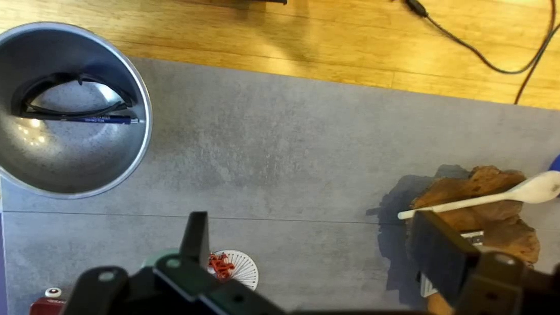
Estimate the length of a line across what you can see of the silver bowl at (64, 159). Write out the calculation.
Physical span ≈ 19.6 cm
Edge pixels: (58, 23), (58, 197)
Span in the image = 197 - 23 = 174 px
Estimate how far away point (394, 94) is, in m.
0.58
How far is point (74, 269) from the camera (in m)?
0.56
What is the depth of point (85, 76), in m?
0.47
